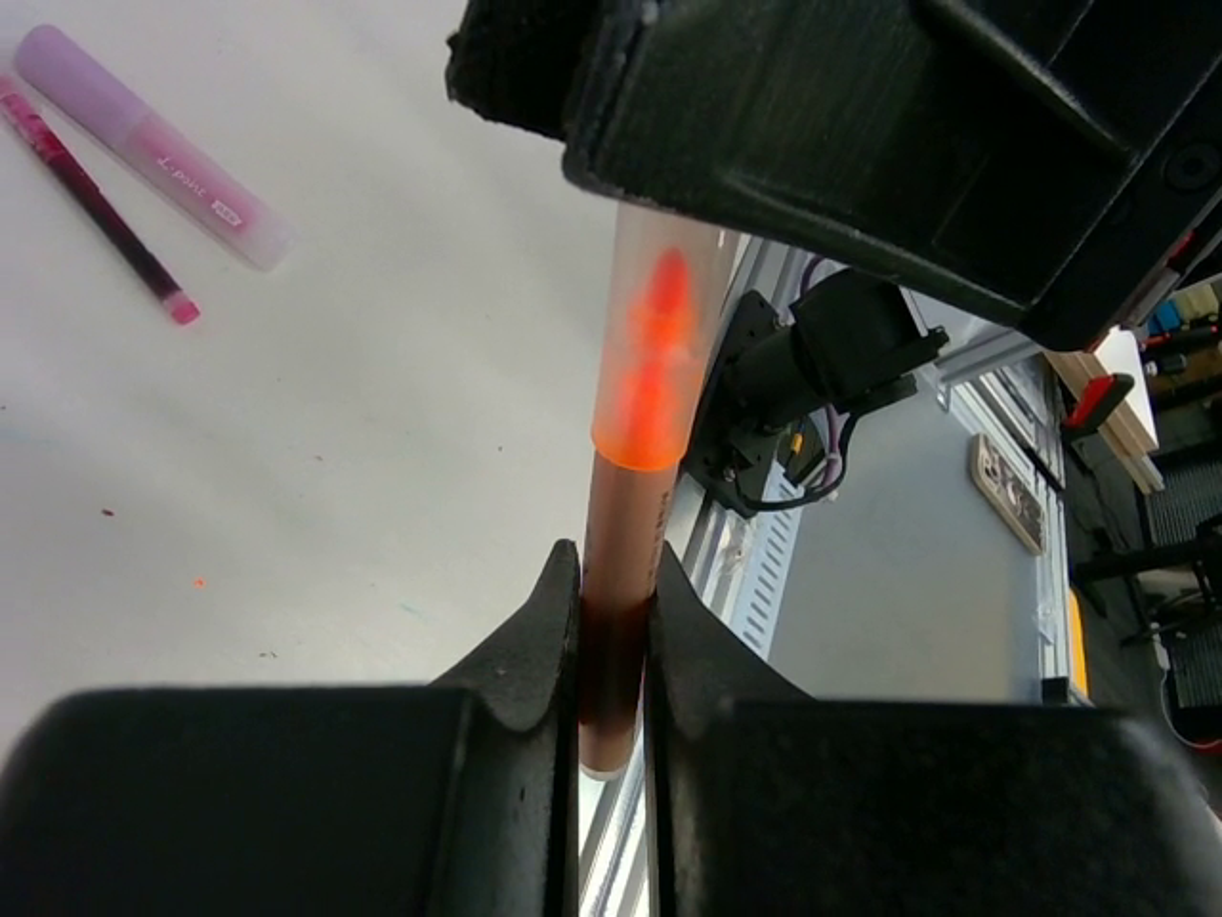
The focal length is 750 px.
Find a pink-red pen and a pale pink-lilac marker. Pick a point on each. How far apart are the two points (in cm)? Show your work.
Pink-red pen: at (117, 228), depth ≈ 29.8 cm
Pale pink-lilac marker: at (52, 62), depth ≈ 29.4 cm
Gap across the image ≈ 6.8 cm
Depth gap = 29.8 - 29.4 = 0.4 cm
Total distance = sqrt(gap across the image^2 + depth gap^2) = sqrt(6.8^2 + 0.4^2) = 6.8 cm
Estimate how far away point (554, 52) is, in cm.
6.2
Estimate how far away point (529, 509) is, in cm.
40.0
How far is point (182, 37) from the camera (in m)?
0.351
